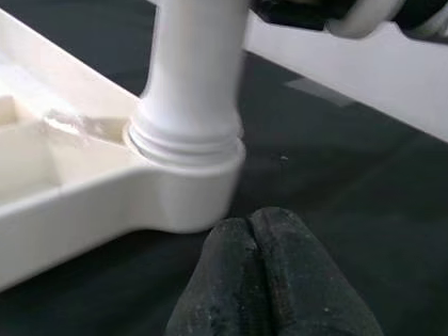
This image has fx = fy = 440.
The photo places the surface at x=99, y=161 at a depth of 8 in.
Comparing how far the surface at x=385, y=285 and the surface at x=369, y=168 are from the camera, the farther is the surface at x=369, y=168.
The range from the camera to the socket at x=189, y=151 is 8 in.
